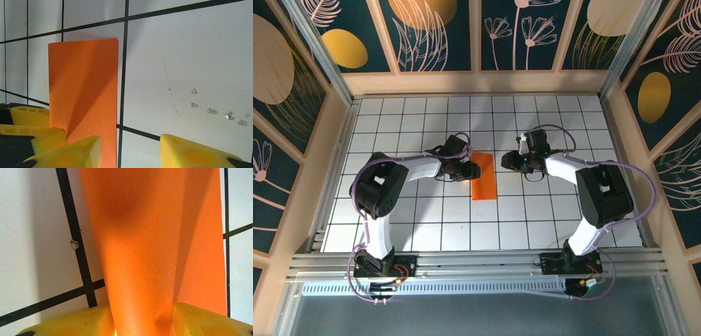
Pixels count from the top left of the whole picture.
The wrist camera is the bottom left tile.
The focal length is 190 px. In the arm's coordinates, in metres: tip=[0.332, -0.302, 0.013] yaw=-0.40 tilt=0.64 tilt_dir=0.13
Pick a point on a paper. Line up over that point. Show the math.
Paper: pixel (148, 222)
Going straight down, the gripper lands at: (140, 311)
Error right in the picture ≈ 0.002 m
Error up in the picture ≈ 0.044 m
Picture right, in the arm's axes = (cos(yaw), sin(yaw)) = (cos(-0.40), sin(-0.40)) = (0.921, -0.389)
Picture up, in the arm's axes = (-sin(yaw), cos(yaw)) = (0.389, 0.921)
Move = error right * picture right + error up * picture up = 0.002 * (0.921, -0.389) + 0.044 * (0.389, 0.921) = (0.019, 0.040) m
New position = tip + move = (0.332, -0.302) + (0.019, 0.040) = (0.351, -0.262) m
Distance to move = sqrt(0.019^2 + 0.040^2) = 0.044 m
Lined up already (within 0.02 m)? 0.044 >= 0.02, so no
